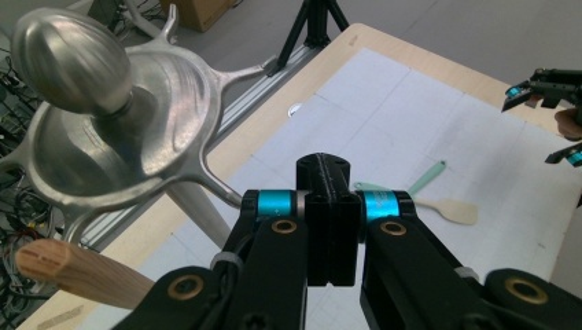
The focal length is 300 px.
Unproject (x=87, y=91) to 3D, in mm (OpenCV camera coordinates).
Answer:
(-68, -24, 98)

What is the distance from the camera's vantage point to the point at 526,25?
5.427 feet

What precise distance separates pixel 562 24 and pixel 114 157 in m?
2.317

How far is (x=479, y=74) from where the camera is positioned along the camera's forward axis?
0.680 metres

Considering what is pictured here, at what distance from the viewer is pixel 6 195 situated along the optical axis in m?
1.246

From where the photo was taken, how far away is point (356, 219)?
0.287 feet

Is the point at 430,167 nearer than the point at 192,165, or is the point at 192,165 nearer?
the point at 192,165

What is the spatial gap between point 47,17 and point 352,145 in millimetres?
525

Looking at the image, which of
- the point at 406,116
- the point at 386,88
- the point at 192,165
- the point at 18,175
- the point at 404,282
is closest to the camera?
the point at 404,282

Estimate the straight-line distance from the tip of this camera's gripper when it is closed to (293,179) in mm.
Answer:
433

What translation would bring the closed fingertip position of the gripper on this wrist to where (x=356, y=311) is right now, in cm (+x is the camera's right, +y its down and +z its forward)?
(8.5, 20.5, 31.7)

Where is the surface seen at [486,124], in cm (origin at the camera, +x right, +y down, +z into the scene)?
(38.9, -8.0, 58.9)

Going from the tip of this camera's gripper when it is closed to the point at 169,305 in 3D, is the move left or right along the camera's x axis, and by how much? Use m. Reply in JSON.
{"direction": "left", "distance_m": 0.031}

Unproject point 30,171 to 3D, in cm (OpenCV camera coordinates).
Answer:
(-10.0, 0.3, 11.3)

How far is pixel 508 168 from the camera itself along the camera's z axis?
53.8 centimetres

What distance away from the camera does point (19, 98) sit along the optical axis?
1325 millimetres

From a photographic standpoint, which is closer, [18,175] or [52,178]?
[52,178]

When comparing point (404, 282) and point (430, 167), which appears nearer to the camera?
point (404, 282)

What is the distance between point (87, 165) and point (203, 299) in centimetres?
8.8

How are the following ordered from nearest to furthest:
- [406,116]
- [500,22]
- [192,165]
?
[192,165] → [406,116] → [500,22]

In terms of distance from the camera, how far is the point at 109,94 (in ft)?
0.341

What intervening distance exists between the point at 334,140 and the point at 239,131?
0.194 meters

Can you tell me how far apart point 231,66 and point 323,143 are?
121.6cm

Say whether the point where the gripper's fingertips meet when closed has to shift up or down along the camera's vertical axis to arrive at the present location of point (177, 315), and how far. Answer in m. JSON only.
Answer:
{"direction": "down", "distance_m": 0.018}

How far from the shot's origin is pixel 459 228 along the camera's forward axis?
48.6cm

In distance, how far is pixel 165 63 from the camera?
133 mm

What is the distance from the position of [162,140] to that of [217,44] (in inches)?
70.64
